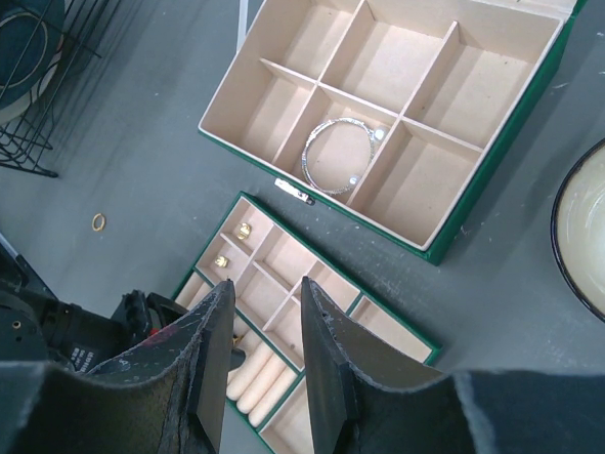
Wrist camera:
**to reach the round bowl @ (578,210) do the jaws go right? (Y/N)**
Y

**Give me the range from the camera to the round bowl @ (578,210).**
about 9.2 in

